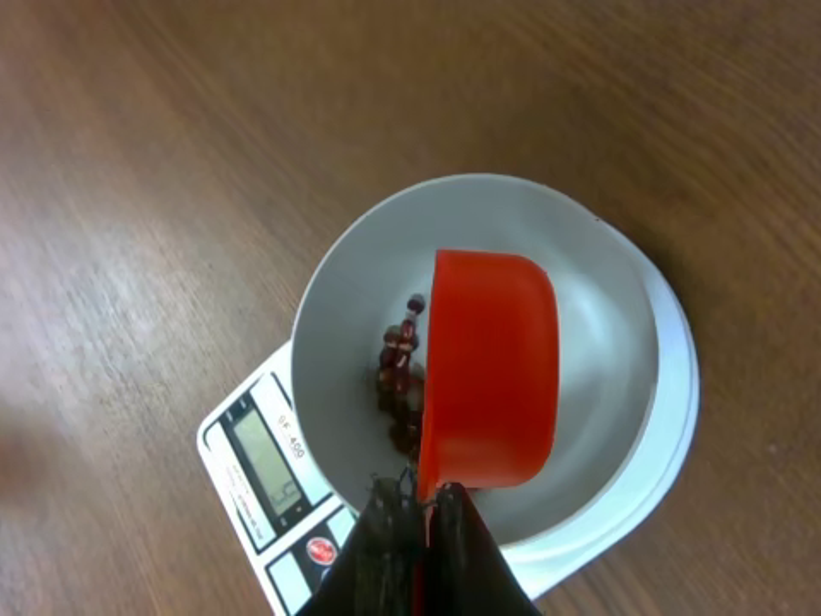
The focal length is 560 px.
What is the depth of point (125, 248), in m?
0.35
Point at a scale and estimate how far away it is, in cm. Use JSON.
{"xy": [291, 519], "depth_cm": 25.2}
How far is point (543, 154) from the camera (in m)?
0.27
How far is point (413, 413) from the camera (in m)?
0.22
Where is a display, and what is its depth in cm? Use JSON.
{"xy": [257, 444], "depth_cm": 26.7}
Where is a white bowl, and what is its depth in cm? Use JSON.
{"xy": [481, 213], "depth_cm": 20.0}
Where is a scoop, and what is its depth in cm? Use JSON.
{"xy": [493, 331], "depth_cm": 13.1}
